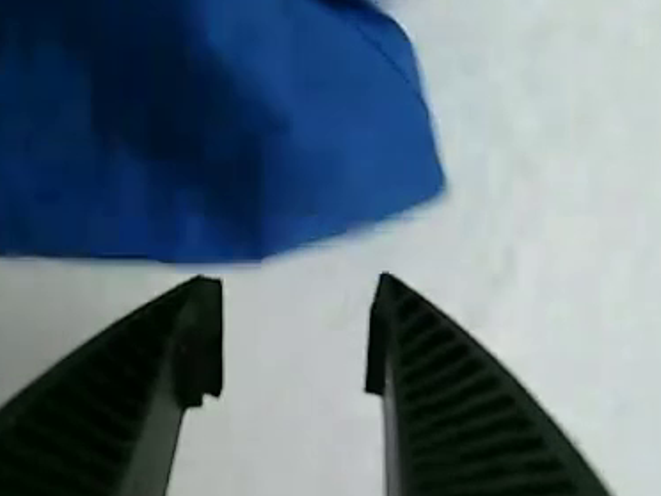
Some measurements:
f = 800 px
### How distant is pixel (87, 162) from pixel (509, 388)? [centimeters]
~11.4 centimeters

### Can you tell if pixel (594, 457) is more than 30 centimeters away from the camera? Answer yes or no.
no

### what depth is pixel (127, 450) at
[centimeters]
~9.3 centimeters

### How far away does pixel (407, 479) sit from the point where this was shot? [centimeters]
~9.0 centimeters

